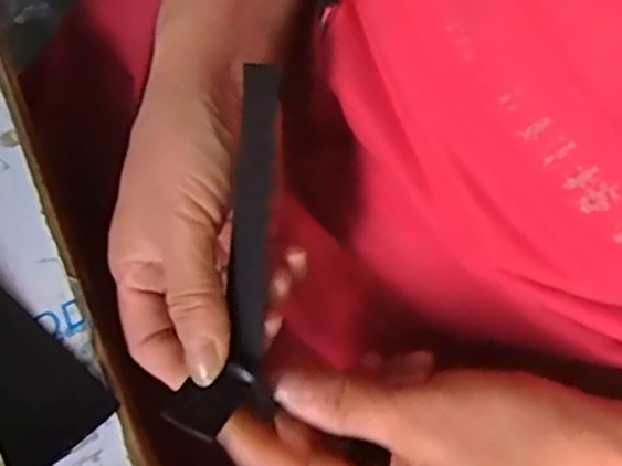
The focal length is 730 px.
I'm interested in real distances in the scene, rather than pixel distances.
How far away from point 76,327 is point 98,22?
192mm

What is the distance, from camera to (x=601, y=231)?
0.25 meters

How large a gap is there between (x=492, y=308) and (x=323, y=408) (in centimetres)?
7.9

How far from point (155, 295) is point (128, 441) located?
63mm

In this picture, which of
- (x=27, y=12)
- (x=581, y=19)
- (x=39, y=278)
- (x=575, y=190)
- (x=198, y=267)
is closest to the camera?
(x=581, y=19)

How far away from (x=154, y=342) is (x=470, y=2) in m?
0.18

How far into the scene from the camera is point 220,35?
292 millimetres

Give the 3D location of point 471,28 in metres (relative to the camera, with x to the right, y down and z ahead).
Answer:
(0.055, -0.070, 0.249)

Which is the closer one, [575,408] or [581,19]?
[581,19]

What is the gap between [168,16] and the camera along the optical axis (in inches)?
11.37

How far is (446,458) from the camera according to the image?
261 mm

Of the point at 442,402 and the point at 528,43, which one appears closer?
the point at 528,43

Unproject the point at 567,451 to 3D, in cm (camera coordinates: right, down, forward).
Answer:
(9.0, 7.7, 26.1)

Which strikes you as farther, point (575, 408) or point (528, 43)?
point (575, 408)

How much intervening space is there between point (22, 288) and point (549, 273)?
0.23m

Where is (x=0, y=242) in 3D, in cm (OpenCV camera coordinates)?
(-14.3, 0.4, 33.5)

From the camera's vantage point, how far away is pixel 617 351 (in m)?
0.28

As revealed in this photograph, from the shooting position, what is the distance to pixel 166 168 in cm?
27.4

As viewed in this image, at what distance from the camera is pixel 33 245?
334 millimetres

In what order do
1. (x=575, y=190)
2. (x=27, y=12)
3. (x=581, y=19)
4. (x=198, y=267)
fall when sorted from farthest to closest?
(x=27, y=12)
(x=198, y=267)
(x=575, y=190)
(x=581, y=19)

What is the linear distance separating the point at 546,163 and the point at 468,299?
0.07 m

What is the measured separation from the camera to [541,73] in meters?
0.24

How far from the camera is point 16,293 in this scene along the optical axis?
32.8cm
